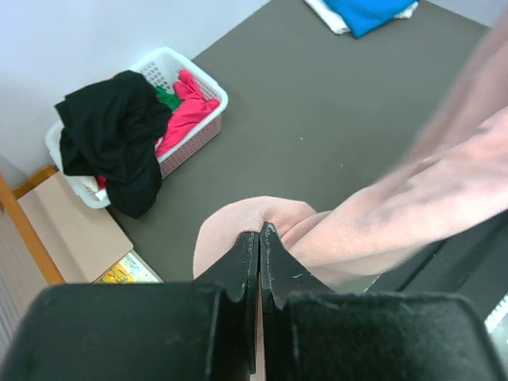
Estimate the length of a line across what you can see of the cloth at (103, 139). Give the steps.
Physical size: about 16.5 cm
Edges: (62, 134), (153, 147)
Size in pixels = sqrt((153 - 62)^2 + (147 - 134)^2) = 92 px
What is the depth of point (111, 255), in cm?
57.6
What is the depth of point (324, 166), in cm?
64.5
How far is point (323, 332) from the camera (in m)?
0.031
